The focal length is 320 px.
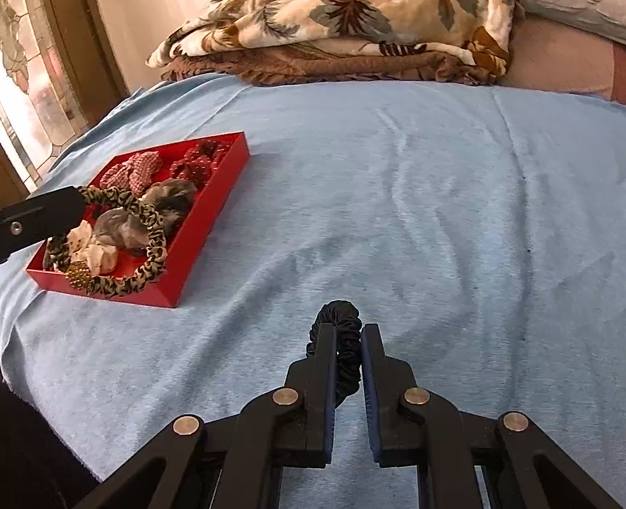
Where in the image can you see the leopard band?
(140, 249)

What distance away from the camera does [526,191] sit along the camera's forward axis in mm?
260

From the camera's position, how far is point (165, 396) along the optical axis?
7.45 inches

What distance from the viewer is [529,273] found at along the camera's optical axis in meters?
0.201

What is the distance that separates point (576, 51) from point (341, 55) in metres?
0.471

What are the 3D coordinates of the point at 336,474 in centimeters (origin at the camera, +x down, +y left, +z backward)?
(11.8, -1.0, -14.3)

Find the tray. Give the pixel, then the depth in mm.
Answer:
(213,207), 309 mm

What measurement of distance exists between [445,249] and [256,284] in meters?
0.149

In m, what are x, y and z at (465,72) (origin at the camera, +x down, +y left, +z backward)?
(-0.334, -0.271, -0.468)

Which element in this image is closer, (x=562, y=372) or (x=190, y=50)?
(x=562, y=372)

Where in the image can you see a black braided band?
(339,314)

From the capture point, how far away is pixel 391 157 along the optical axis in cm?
33.3

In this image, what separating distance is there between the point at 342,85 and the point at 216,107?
0.793 ft

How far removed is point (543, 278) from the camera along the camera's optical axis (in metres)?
0.195

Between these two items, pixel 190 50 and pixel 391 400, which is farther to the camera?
pixel 190 50

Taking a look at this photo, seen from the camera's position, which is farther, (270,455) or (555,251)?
(555,251)

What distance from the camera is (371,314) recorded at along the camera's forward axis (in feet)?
0.683

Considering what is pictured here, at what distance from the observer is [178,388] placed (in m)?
0.192

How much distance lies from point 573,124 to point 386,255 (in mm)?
387

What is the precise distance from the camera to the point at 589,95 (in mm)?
398
